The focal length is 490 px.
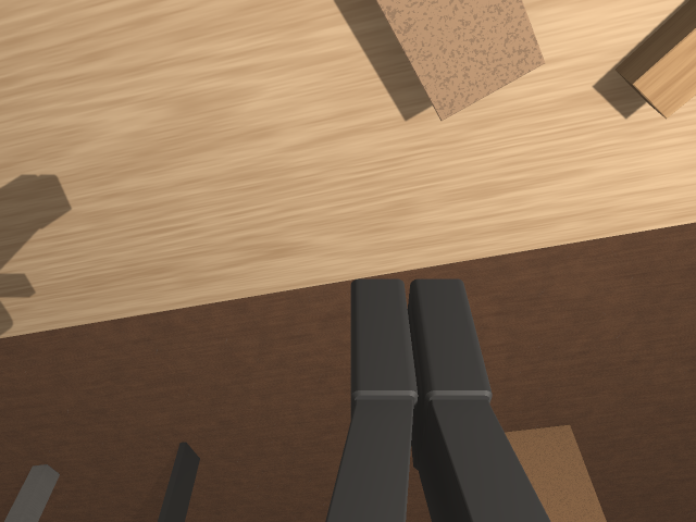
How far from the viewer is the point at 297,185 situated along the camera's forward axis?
1.329 ft

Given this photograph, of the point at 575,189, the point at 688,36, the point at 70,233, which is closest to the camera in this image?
the point at 688,36

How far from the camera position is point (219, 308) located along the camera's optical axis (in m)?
1.814

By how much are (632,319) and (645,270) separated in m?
0.251

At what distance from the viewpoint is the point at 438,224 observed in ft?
1.412

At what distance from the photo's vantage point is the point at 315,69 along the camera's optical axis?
343 mm

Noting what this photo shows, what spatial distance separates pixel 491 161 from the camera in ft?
1.280

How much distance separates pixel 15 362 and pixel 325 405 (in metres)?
1.314

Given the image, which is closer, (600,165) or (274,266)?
(600,165)

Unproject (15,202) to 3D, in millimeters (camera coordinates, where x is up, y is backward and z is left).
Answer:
(50, -417, 284)

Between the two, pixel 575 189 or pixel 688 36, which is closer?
pixel 688 36

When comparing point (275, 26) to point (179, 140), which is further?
point (179, 140)

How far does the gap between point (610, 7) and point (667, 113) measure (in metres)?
0.081

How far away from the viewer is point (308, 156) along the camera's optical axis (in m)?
0.388

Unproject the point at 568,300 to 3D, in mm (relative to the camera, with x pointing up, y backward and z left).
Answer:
(-145, -1781, -803)

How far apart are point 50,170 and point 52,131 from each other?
37mm

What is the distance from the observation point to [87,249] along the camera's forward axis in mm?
450

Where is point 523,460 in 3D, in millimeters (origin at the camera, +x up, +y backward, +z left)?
(-914, -2235, -804)

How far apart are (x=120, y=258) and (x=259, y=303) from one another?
1355 millimetres

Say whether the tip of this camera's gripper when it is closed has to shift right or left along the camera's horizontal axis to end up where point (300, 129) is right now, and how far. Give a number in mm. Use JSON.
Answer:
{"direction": "left", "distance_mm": 47}

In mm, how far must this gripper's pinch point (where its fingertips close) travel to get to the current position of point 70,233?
434

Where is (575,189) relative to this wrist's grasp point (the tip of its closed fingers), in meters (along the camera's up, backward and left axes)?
(0.071, -0.314, -0.179)

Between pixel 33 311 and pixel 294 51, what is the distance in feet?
1.270

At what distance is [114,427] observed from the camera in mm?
2351

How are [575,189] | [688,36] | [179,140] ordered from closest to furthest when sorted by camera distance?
[688,36] < [179,140] < [575,189]

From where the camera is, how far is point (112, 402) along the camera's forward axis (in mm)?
2215
